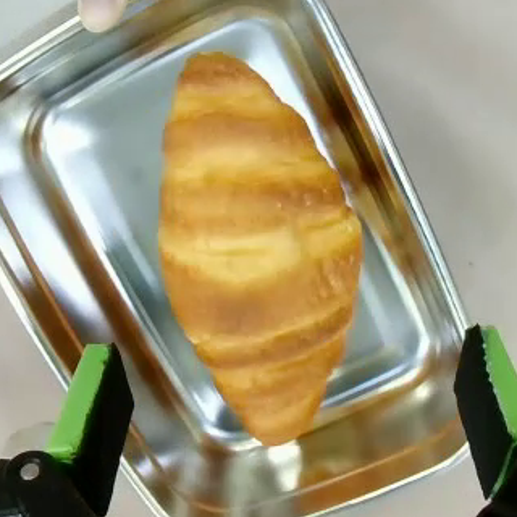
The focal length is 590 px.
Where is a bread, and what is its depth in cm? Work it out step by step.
Position in the image: (259, 246)
Edges: (159, 248), (362, 248)
Span in pixels = 362 - 159 = 203 px
True span ≈ 6.6 cm
Depth = focal length · true span / span in pixels = 590 · 6.6 / 203 = 19.2 cm
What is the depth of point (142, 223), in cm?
22.4
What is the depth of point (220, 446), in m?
0.235
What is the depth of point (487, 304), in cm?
22.5
